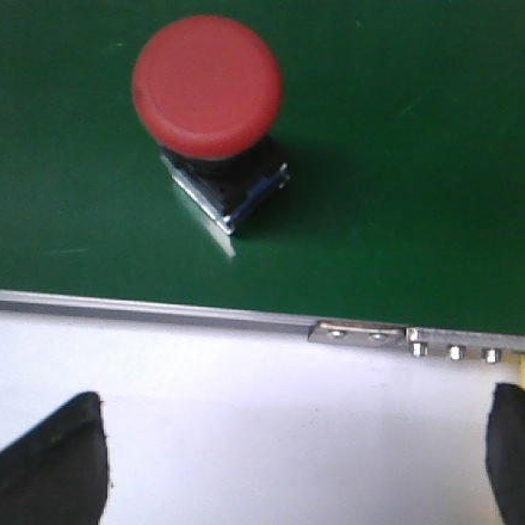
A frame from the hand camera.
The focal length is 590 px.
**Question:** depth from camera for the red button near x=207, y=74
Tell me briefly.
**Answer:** Somewhere near 14.9 cm.

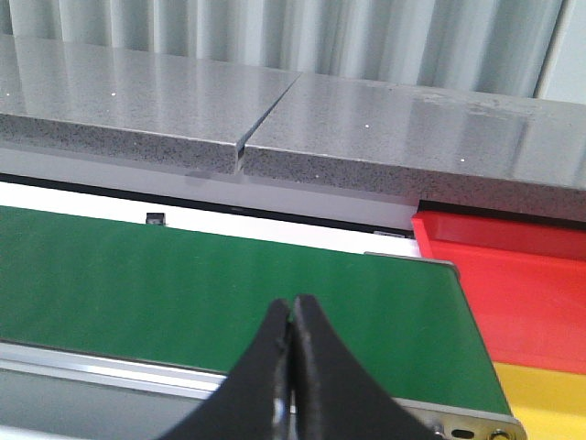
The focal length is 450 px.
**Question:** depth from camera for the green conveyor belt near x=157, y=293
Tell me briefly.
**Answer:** Somewhere near 30.6 cm.

